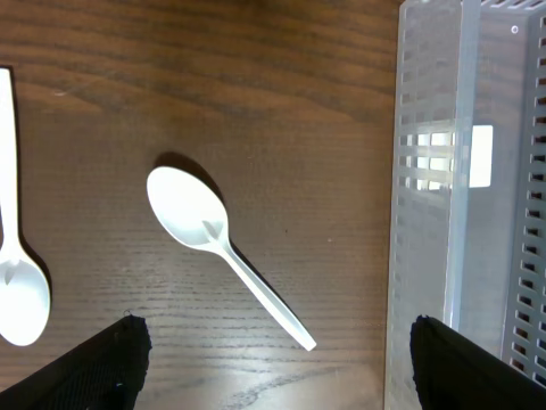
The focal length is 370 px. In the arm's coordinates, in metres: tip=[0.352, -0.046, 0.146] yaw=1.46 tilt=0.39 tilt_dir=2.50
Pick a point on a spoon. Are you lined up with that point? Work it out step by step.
Spoon: pixel (188, 206)
Spot straight below the gripper: (227, 229)
Error right in the image ≈ -0.025 m
Error up in the image ≈ 0.016 m
Image right, in the arm's axes = (cos(yaw), sin(yaw)) = (cos(1.46), sin(1.46)) = (0.111, 0.994)
Image up, in the arm's axes = (-sin(yaw), cos(yaw)) = (-0.994, 0.111)
Move = error right × image right + error up × image up = -0.025 × (0.111, 0.994) + 0.016 × (-0.994, 0.111) = (-0.019, -0.023) m
Target = tip + move = (0.352, -0.046) + (-0.019, -0.023) = (0.333, -0.069) m
Length of the move = √((-0.019)² + (-0.023)²) = 0.030 m
Lined up (within 0.02 m)? 0.030 ≥ 0.02, so no
